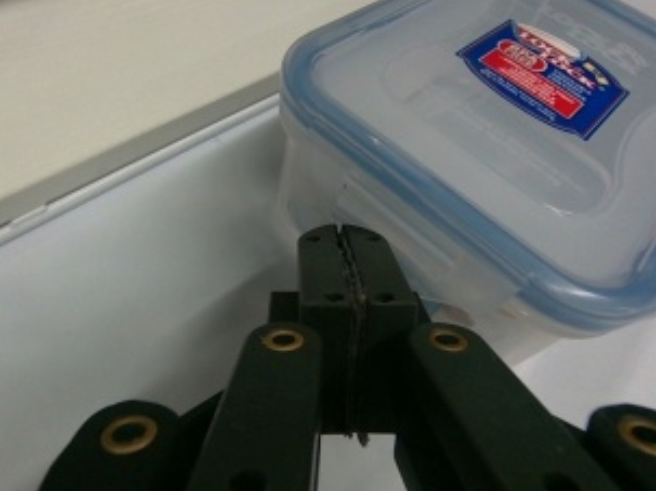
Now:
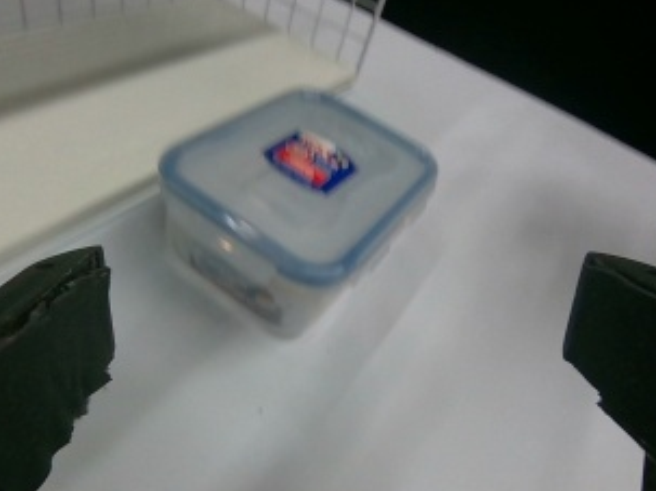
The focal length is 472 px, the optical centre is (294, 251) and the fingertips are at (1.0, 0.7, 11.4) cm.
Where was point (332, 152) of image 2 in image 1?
[575, 58]
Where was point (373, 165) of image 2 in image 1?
[649, 86]
